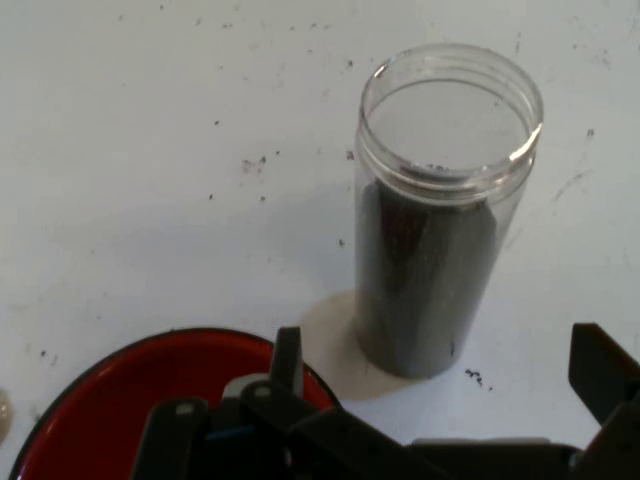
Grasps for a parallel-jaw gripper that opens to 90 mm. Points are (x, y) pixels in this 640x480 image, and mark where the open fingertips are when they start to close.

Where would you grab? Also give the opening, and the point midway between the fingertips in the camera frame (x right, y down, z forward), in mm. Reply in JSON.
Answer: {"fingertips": [[332, 154], [553, 185]], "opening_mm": 85, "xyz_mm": [46, -27, 234]}

